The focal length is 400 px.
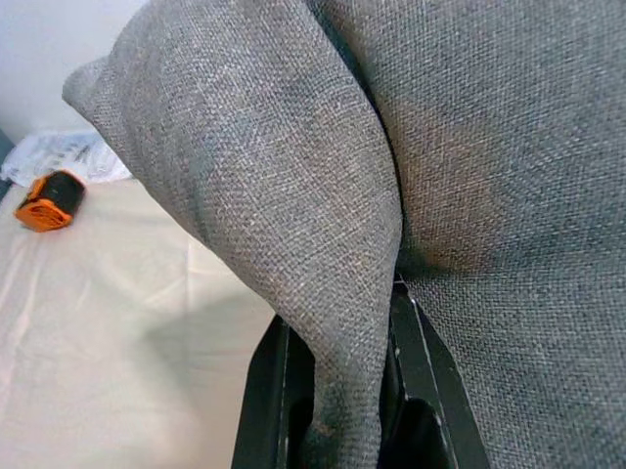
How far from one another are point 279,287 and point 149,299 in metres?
0.49

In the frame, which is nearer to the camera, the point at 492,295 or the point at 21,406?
the point at 492,295

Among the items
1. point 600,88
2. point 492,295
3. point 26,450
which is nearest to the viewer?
point 600,88

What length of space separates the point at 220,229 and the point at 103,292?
1.767 feet

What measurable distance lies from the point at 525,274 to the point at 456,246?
0.01 meters

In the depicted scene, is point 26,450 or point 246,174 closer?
point 246,174

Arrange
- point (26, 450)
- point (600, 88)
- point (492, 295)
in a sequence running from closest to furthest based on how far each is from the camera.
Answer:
1. point (600, 88)
2. point (492, 295)
3. point (26, 450)

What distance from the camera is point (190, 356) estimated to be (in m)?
0.44

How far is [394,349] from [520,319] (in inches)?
1.27

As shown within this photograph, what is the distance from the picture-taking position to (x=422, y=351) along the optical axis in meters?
0.07

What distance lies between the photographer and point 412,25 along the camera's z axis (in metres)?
0.07

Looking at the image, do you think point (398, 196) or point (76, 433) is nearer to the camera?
point (398, 196)

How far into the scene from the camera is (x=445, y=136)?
0.246 ft

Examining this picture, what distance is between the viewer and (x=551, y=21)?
0.06 m

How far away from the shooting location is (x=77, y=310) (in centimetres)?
52.0

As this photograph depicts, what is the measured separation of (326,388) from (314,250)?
0.073 feet

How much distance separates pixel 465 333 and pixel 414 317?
0.02 metres

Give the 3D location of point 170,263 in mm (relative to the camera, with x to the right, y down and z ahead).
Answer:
(-196, 40, 535)

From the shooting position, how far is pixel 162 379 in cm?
42.7

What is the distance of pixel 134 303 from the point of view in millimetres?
505

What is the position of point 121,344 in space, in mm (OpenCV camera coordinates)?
(-230, 131, 469)

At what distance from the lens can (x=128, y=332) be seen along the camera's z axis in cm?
47.8

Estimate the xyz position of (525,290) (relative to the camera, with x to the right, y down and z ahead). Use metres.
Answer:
(0.043, 0.012, 0.082)
